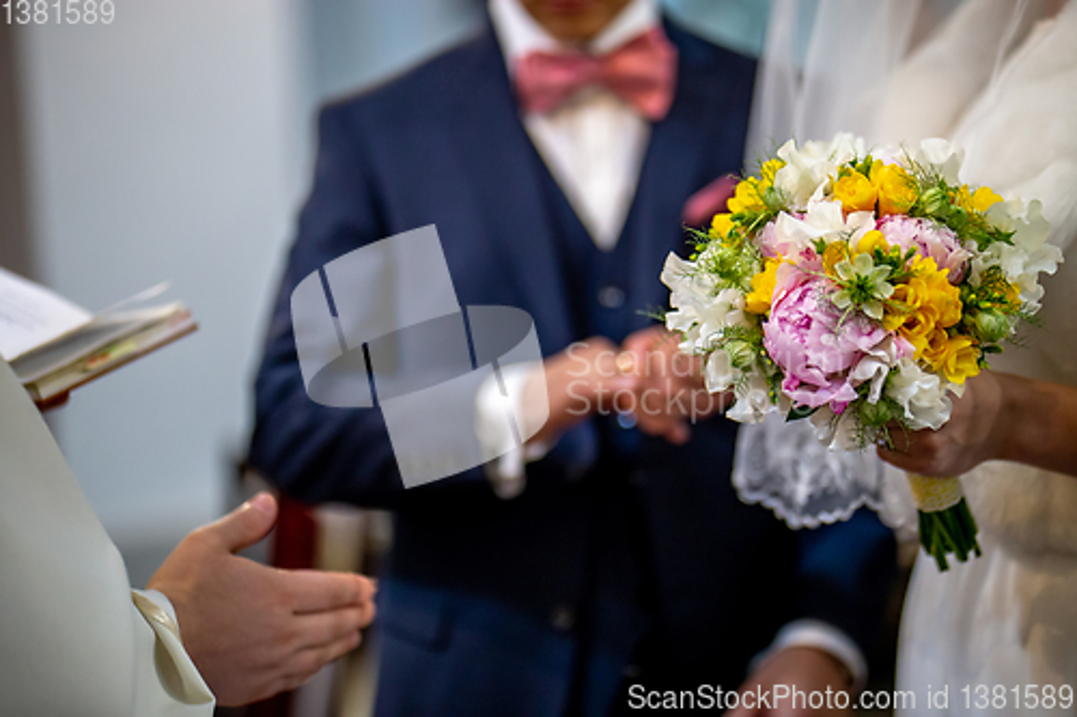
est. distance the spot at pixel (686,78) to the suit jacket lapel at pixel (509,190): 18.4 cm
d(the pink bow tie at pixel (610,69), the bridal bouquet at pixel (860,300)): 42.5 cm
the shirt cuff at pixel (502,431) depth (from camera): 86.7 cm
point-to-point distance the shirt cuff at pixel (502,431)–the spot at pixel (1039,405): 39.4 cm
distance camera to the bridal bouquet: 55.2 cm
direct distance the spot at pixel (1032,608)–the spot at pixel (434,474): 43.7 cm
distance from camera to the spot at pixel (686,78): 92.8 cm
